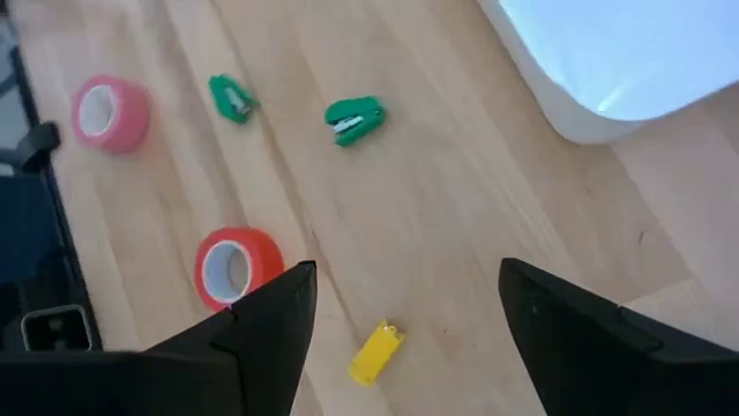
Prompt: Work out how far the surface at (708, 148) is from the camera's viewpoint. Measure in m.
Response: 0.194 m

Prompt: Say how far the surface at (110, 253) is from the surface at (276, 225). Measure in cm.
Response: 17.5 cm

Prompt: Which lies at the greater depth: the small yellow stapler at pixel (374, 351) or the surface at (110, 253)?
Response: the surface at (110, 253)

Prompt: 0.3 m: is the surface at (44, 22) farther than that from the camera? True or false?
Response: true

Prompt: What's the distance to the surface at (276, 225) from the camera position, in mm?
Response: 277 mm

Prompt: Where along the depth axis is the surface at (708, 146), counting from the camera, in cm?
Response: 19.4 cm

